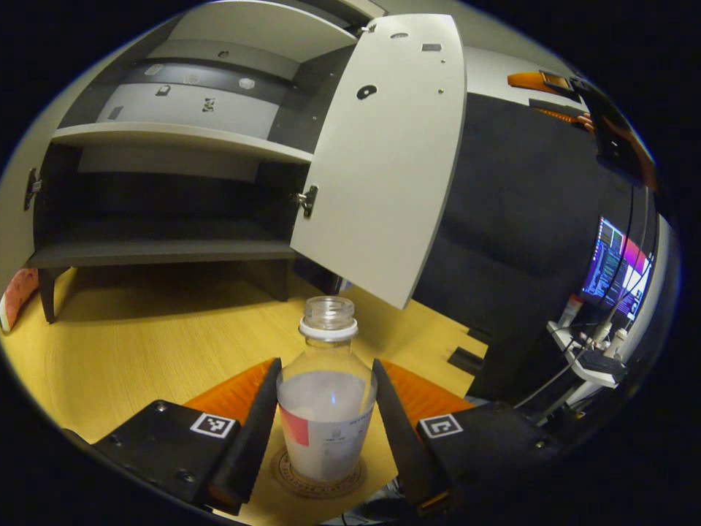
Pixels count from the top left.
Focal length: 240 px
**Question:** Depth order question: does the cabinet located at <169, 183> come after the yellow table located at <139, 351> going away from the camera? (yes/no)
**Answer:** Yes.

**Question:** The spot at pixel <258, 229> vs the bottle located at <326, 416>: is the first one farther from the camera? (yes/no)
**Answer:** Yes.

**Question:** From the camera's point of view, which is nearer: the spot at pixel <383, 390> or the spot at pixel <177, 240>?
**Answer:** The spot at pixel <383, 390>.

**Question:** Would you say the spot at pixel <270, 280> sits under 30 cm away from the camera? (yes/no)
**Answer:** No.

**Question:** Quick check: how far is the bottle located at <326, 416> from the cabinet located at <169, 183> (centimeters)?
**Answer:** 52.7 cm.

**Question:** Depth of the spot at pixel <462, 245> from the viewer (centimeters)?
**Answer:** 85.6 cm.

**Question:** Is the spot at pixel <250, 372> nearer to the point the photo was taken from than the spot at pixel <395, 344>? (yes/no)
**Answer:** Yes.

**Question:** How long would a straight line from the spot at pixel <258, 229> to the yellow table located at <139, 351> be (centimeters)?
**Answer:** 32.7 cm.

